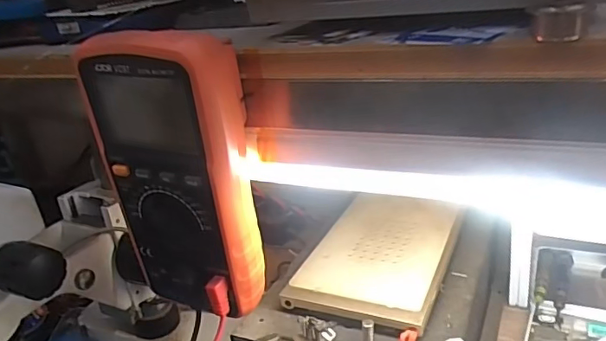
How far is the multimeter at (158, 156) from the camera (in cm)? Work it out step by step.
Endpoints: (149, 32), (201, 310)
Real span ≈ 16.9 cm
Span in pixels = √((201 - 149)² + (310 - 32)²) = 283 px
Focal length ≈ 510 px
Depth = focal length × real span / span in pixels = 510 × 16.9 / 283 = 30.5 cm
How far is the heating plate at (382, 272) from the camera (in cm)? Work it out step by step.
Endpoints: (293, 274), (435, 300)
Real span ≈ 12.7 cm
Span in pixels = √((435 - 293)² + (300 - 274)²) = 144 px
Depth = focal length × real span / span in pixels = 510 × 12.7 / 144 = 45.0 cm
